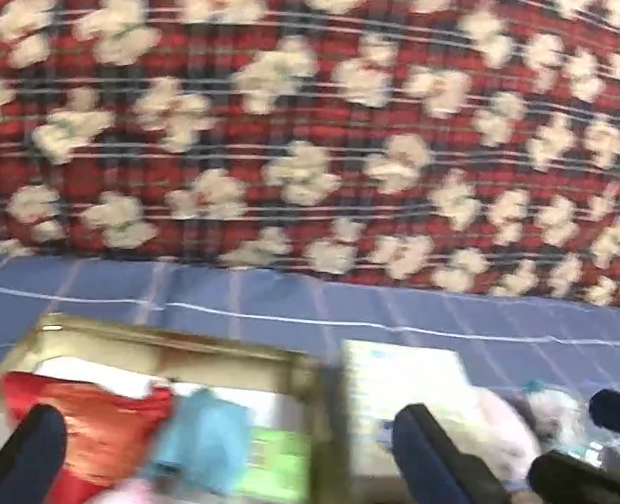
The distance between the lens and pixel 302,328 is 422 mm.
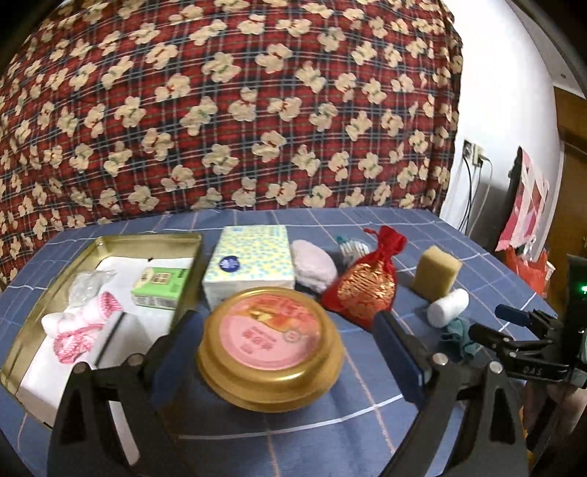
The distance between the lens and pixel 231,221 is 450 mm.
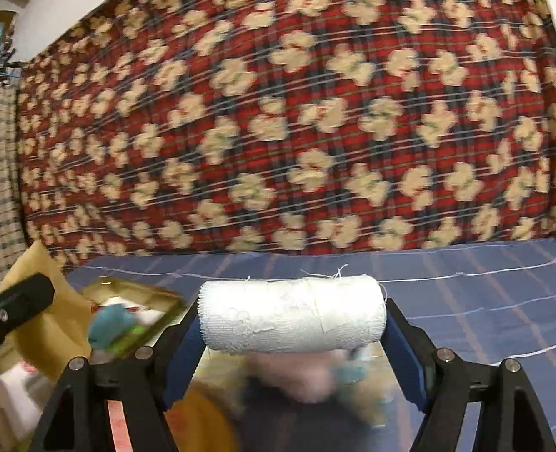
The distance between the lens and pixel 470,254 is 348 mm.
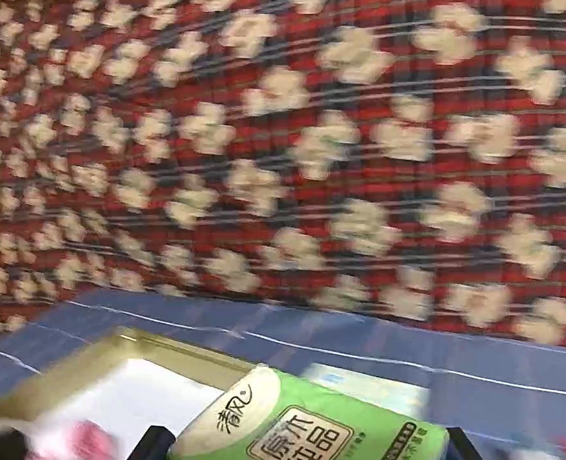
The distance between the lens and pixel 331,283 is 504 mm.
